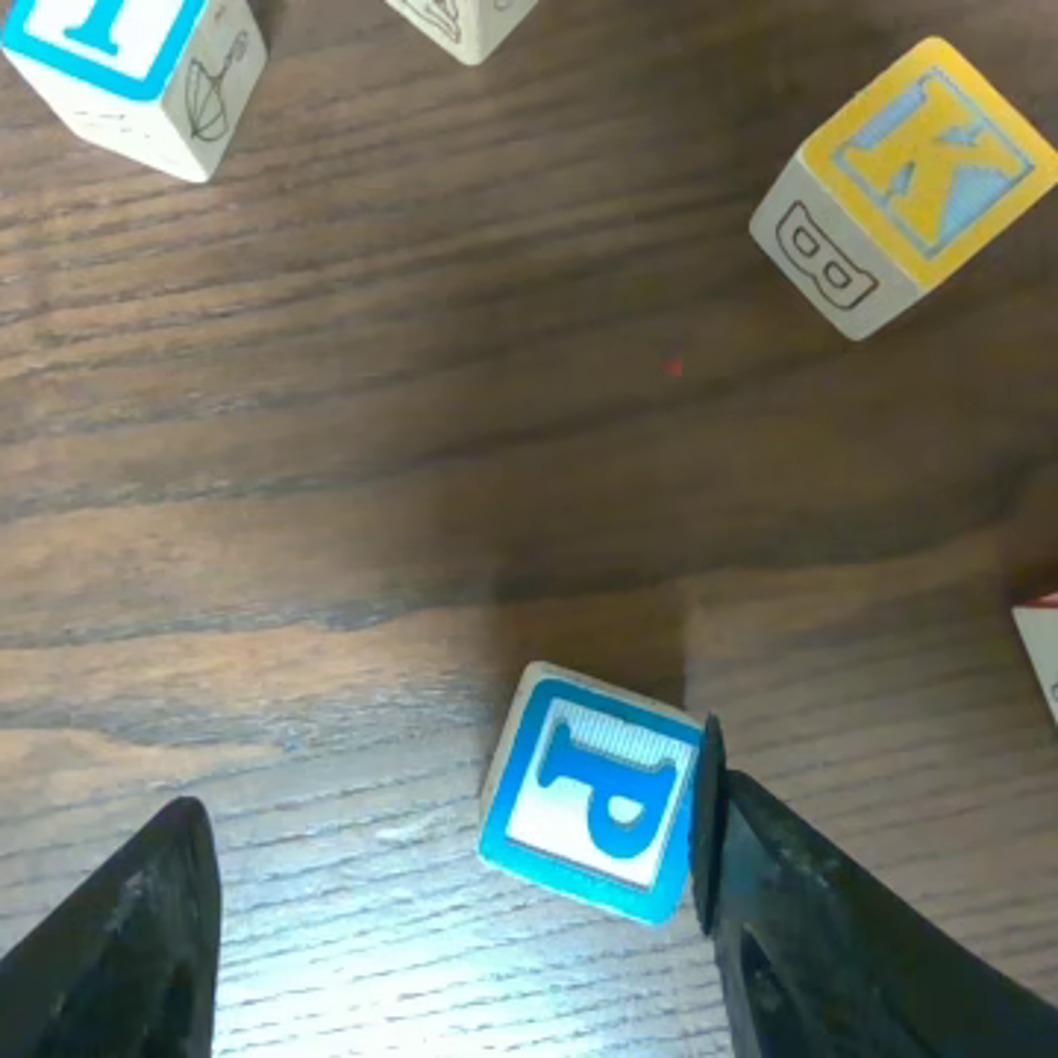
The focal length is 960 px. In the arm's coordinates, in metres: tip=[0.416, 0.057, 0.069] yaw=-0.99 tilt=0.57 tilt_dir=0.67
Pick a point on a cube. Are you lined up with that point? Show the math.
Cube: pixel (586, 803)
Going straight down, the gripper lands at: (462, 777)
Offset right in the image: about 0.019 m
Offset up in the image: about 0.000 m
Image right, in the arm's axes = (cos(yaw), sin(yaw)) = (cos(-0.99), sin(-0.99)) = (0.549, -0.836)
Image up, in the arm's axes = (-sin(yaw), cos(yaw)) = (0.836, 0.549)
Move = offset right * image right + offset up * image up = 0.019 * (0.549, -0.836) + 0.000 * (0.836, 0.549) = (0.010, -0.016) m
Goal = tip + move = (0.416, 0.057) + (0.010, -0.016) = (0.426, 0.041) m
Distance to move = sqrt(0.010^2 + (-0.016)^2) = 0.019 m
Lined up (within 0.02 m)? 0.019 < 0.02, so yes
